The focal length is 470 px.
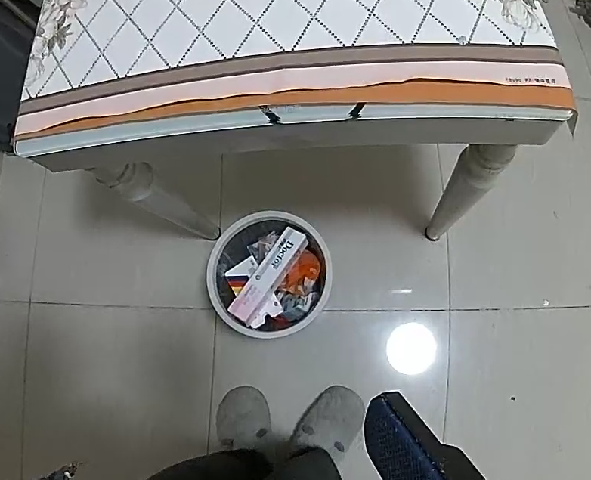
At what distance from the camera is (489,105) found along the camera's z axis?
0.447m

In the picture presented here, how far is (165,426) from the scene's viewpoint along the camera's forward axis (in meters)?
1.096

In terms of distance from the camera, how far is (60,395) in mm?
1137

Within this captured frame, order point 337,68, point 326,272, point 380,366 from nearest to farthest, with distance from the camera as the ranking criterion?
point 337,68 < point 326,272 < point 380,366

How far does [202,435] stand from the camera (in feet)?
3.549

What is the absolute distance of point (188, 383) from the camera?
3.665 ft

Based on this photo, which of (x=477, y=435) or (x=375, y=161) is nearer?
(x=477, y=435)

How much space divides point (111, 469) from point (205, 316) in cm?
49.8

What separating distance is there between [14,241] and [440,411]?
51.98 inches

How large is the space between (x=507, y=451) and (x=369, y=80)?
0.978m

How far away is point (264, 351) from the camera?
1.118 metres

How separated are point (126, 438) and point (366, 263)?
0.768 m

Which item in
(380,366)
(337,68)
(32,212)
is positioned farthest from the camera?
(32,212)

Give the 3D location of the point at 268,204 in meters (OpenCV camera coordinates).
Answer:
(-0.068, -0.091, 1.207)

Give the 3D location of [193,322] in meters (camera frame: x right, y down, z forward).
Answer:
(-0.257, 0.210, 1.154)

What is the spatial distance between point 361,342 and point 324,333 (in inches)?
3.67

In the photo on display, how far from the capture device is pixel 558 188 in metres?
1.136

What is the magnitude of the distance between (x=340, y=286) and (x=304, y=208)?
0.219m

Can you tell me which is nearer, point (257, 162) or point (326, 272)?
point (326, 272)

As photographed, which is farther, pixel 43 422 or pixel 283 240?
pixel 43 422

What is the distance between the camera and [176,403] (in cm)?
110.7

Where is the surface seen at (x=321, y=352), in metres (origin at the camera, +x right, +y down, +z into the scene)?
(0.069, 0.267, 1.107)

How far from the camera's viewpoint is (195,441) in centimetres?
108.1
